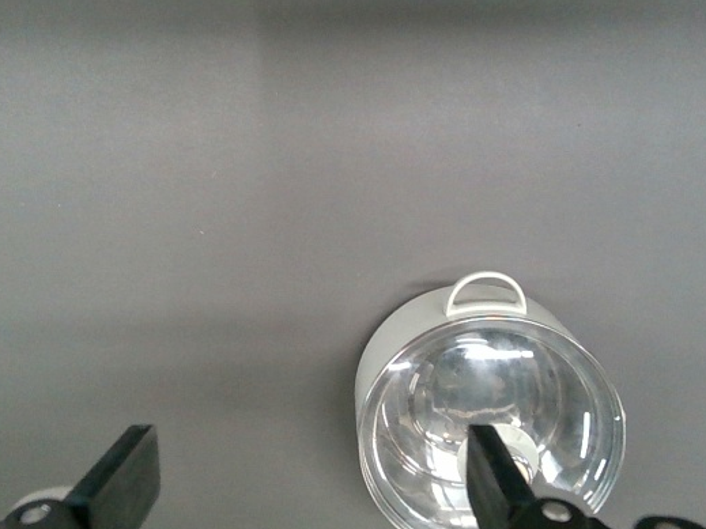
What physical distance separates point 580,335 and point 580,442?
0.413ft

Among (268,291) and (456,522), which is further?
(268,291)

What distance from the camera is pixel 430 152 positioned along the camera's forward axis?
0.565 m

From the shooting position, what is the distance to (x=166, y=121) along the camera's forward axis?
0.560 metres

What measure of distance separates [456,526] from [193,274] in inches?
14.77

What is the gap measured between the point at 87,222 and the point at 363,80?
0.343 meters

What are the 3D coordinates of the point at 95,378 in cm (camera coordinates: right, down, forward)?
(-30.4, 13.5, 61.2)

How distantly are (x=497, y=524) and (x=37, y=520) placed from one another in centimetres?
9.7

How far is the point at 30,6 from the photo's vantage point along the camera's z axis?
21.25 inches

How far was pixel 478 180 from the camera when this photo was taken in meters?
0.570

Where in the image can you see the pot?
(491, 418)

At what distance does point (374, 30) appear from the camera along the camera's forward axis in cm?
54.4

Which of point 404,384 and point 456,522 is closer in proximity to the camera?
point 456,522

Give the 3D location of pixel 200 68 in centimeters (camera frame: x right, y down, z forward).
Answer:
(-16.2, -20.8, 55.0)

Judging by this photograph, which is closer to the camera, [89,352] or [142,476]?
[142,476]

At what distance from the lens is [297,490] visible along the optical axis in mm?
636

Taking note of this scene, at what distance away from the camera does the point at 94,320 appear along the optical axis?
1.965ft

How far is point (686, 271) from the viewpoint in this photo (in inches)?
23.08
